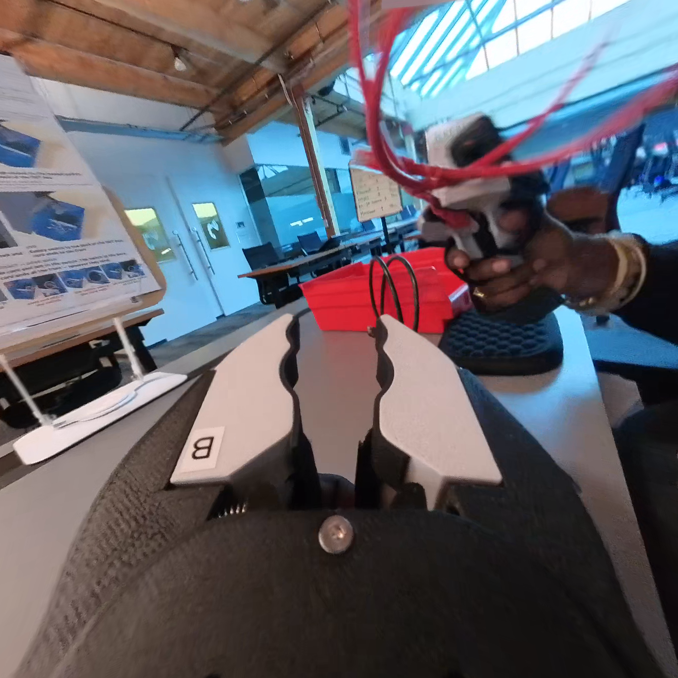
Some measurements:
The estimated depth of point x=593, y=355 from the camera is 35.4 centimetres.
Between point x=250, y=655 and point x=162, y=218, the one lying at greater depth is point x=162, y=218.
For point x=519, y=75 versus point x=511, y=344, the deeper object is point x=519, y=75.
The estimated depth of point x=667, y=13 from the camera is 361.9 centimetres.
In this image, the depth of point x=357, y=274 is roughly 69.6 centimetres.
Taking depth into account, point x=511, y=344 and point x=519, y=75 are 657.8 centimetres apart.
